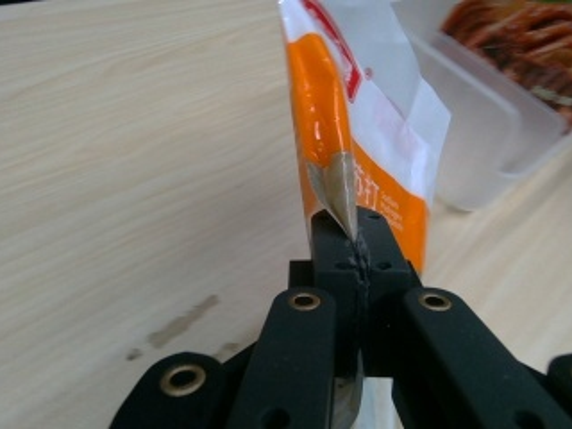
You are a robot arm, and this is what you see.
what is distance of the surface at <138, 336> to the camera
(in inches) 7.4 in
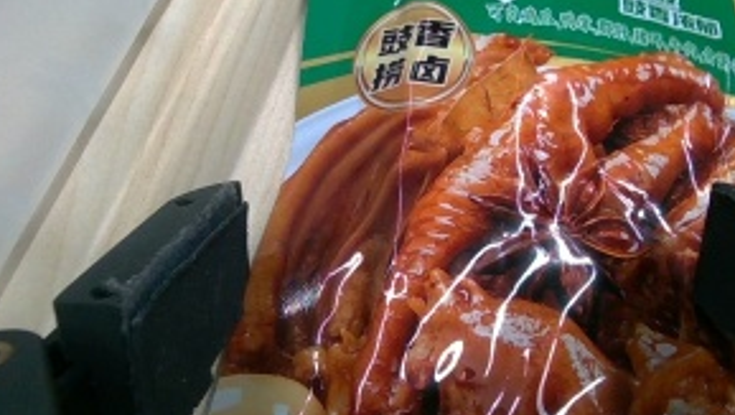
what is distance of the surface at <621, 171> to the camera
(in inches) 3.8 in
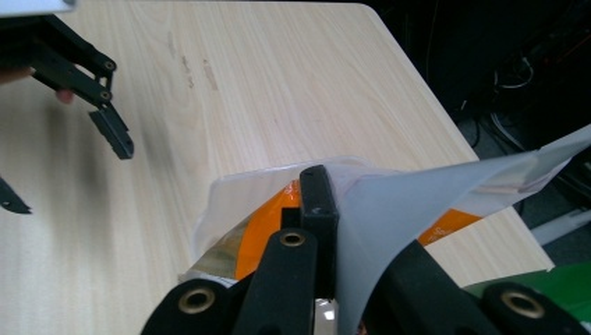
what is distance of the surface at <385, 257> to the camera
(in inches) 2.6 in
